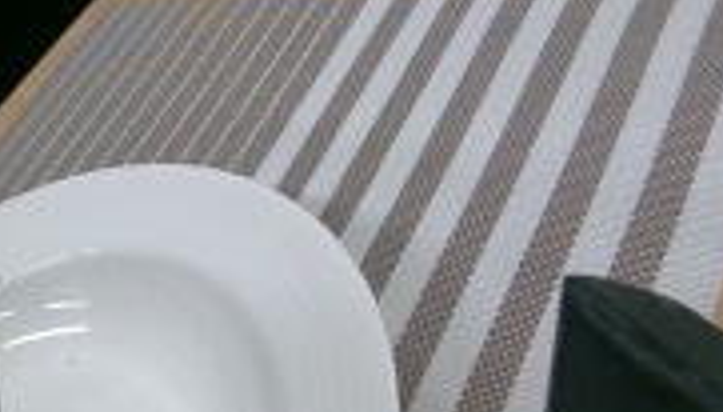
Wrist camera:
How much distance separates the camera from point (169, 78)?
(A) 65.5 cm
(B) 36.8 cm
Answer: B
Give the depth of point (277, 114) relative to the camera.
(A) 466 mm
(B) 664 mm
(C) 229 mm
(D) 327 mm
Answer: D
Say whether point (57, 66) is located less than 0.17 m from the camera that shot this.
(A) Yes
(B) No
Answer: B
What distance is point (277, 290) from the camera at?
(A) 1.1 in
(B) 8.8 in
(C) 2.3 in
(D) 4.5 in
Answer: B
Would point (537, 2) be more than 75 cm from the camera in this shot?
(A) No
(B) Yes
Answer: A
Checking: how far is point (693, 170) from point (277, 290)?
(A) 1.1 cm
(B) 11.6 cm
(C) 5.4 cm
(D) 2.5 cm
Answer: B
